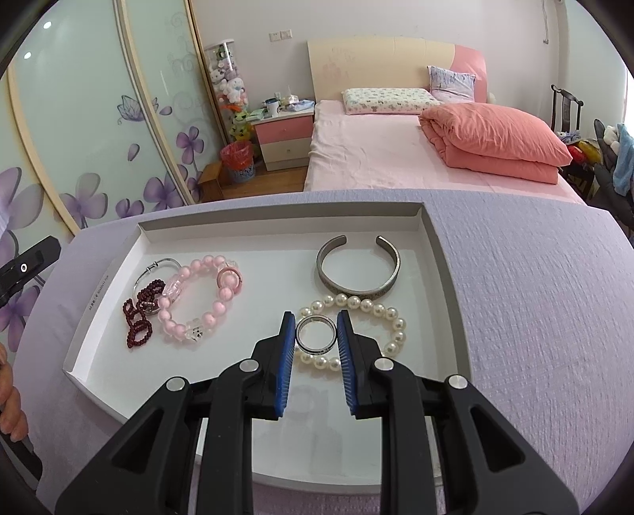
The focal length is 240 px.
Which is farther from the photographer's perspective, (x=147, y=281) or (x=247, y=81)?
(x=247, y=81)

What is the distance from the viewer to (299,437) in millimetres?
119

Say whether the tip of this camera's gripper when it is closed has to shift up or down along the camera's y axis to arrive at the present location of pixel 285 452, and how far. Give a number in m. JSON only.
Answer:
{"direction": "down", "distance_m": 0.082}

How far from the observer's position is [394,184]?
0.81 metres

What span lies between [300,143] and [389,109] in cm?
71.1

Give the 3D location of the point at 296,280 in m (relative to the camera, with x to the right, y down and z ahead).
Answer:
(-0.016, 0.019, 0.200)

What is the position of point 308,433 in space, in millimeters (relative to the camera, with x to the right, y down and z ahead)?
(-5, 107, 120)

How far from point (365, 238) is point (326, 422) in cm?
15.4

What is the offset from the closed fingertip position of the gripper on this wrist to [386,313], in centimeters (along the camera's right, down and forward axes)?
(4.7, 0.3, 3.1)

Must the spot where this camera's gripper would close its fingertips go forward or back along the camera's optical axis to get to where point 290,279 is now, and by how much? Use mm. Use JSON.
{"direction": "forward", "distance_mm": 72}

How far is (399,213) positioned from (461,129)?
82.7 cm

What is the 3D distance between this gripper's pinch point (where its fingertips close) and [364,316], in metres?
0.05

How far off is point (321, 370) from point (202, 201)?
5.896 ft

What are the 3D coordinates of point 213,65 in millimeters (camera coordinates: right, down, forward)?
(-803, -1485, 1336)

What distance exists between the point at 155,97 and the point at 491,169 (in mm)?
1852

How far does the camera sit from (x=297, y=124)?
1.59 metres

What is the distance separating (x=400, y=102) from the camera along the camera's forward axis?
4.209 ft

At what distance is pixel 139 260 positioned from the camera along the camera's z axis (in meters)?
0.25

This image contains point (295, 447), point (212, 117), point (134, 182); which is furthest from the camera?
point (212, 117)

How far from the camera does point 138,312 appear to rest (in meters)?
0.19

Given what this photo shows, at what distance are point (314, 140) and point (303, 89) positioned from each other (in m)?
0.89

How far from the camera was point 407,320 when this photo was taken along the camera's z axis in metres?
0.16

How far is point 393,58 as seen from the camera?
1336mm

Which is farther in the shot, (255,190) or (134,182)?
(255,190)

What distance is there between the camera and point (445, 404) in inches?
2.17

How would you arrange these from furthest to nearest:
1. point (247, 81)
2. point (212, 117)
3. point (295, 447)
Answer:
point (212, 117) → point (247, 81) → point (295, 447)

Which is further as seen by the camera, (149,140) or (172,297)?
(149,140)
